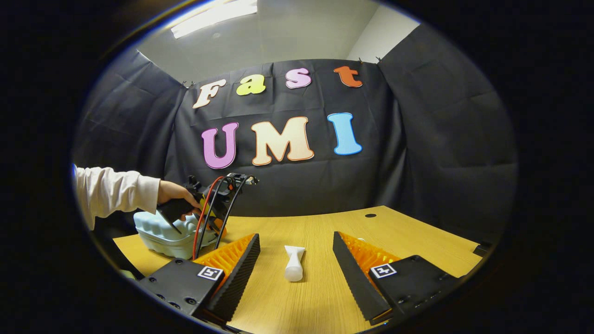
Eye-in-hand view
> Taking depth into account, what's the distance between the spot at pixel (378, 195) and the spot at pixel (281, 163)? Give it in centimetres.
approx 68.0 centimetres
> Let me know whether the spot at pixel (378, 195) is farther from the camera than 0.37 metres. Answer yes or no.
yes
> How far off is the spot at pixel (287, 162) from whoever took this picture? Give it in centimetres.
Close to 90.4 centimetres.
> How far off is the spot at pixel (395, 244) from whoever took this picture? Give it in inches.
Looks like 12.7 inches.
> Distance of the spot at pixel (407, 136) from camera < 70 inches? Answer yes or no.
yes
